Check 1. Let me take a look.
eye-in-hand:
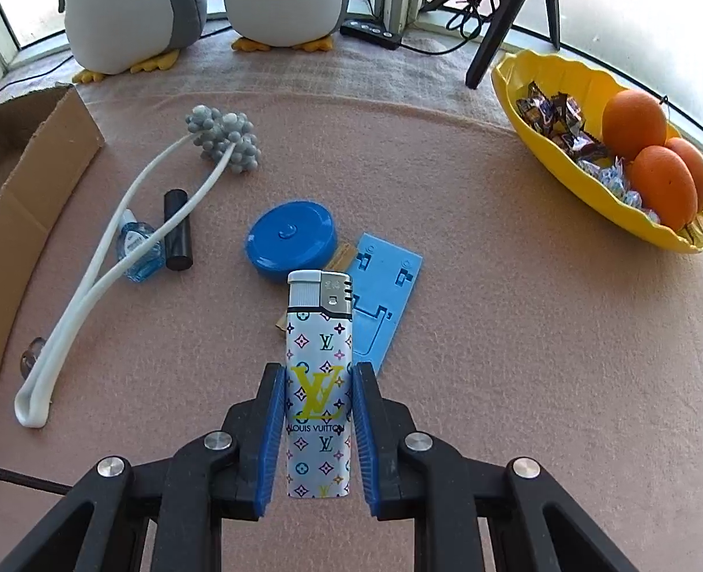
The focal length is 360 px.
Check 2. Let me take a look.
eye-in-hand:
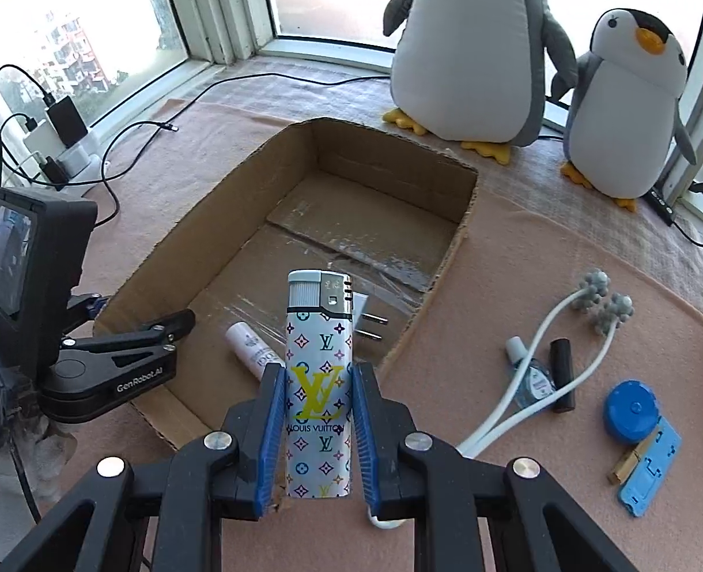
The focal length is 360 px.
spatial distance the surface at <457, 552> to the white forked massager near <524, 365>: 7.3 inches
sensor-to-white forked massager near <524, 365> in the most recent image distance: 8.2 inches
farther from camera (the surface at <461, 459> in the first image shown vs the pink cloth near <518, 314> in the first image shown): the pink cloth near <518, 314> in the first image shown
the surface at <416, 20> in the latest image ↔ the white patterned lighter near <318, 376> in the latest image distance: 13.8 inches
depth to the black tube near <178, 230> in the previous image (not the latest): 7.3 inches
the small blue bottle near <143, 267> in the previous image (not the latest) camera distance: 7.0 inches
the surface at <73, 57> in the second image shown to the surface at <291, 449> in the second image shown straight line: 22.5 inches
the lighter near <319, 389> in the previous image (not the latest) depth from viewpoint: 4.4 inches
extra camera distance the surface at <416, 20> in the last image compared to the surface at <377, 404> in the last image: 7.3 inches
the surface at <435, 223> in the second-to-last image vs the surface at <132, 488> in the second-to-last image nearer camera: the surface at <132, 488> in the second-to-last image
